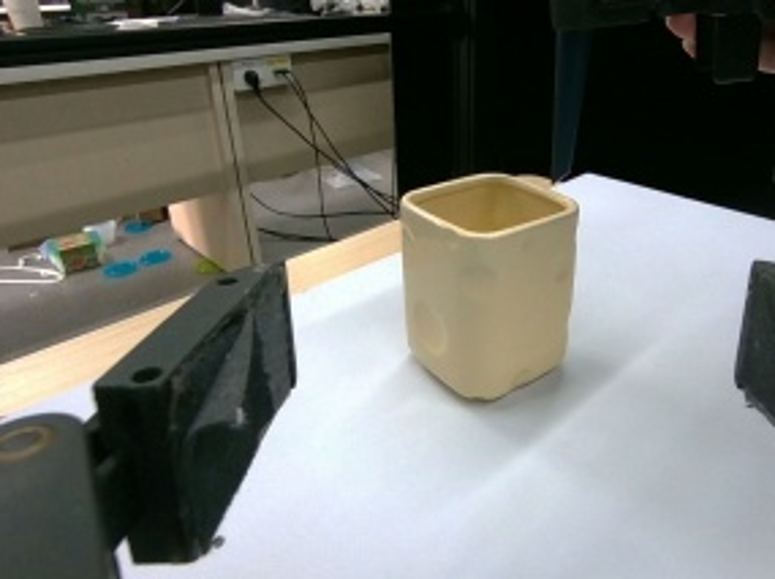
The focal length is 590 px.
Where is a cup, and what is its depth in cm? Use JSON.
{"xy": [504, 338], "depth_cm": 32.3}
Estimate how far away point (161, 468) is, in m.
0.065
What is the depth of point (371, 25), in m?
1.246
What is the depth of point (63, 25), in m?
1.484
